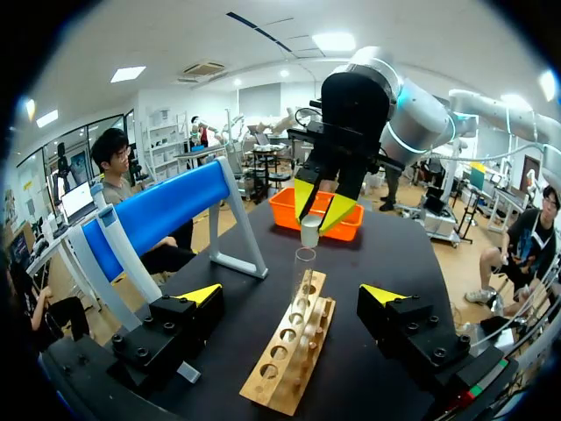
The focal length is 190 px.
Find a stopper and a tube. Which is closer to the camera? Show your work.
Stopper: pixel (311, 231), depth ≈ 15.9 cm
Tube: pixel (304, 267), depth ≈ 18.0 cm
Depths: 15.9 < 18.0
Closer to the camera: stopper
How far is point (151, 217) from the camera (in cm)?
19.1
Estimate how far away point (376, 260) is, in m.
0.461
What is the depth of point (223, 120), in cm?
521.9
